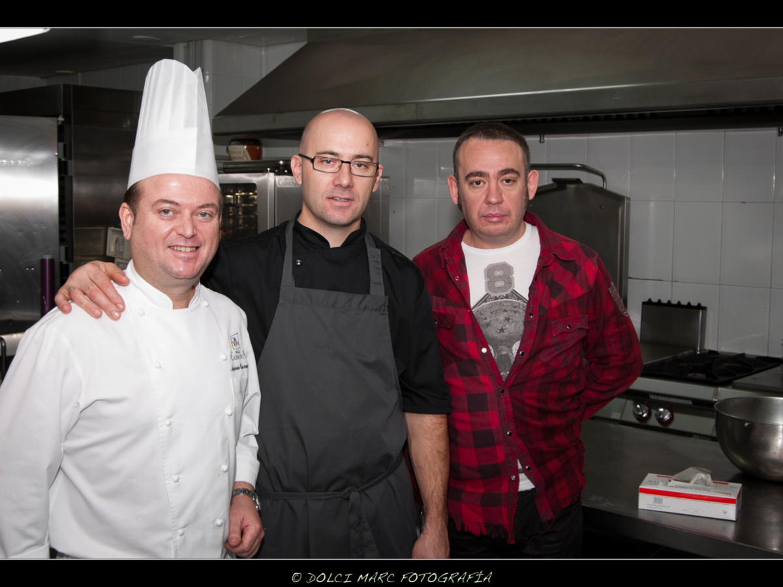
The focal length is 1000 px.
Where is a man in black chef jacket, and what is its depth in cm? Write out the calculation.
Position in the image: (332, 362)
Edge pixels: (310, 121), (372, 556)
Size in the image = √((372 − 310)² + (556 − 121)²) = 439 px
Real size ≈ 81.9 cm
Distance from the camera = focal length × real size / size in the image = 1000 × 81.9 / 439 = 186.6 cm
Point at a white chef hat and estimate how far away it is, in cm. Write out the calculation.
Position in the image: (173, 125)
Edge pixels: (173, 61), (173, 172)
Size in the image = 172 − 61 = 111 px
Real size ≈ 19.2 cm
Distance from the camera = focal length × real size / size in the image = 1000 × 19.2 / 111 = 173.0 cm
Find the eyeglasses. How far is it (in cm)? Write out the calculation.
Position in the image: (337, 165)
Edge pixels: (299, 156), (377, 171)
Size in the image = √((377 − 299)² + (171 − 156)²) = 79 px
Real size ≈ 14.9 cm
Distance from the camera = focal length × real size / size in the image = 1000 × 14.9 / 79 = 188.6 cm
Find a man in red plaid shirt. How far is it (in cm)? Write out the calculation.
Position in the image: (521, 355)
Edge pixels: (505, 126), (530, 555)
Size in the image = √((530 − 505)² + (555 − 126)²) = 430 px
Real size ≈ 88.7 cm
Distance from the camera = focal length × real size / size in the image = 1000 × 88.7 / 430 = 206.3 cm
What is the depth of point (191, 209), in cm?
165.2
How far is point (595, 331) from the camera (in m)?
2.16
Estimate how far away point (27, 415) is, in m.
1.53
